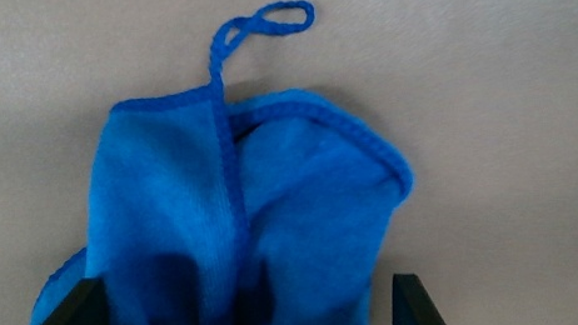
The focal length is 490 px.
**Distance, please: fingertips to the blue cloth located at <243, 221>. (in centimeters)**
3.3 centimetres

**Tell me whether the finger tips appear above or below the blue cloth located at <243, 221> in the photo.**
below

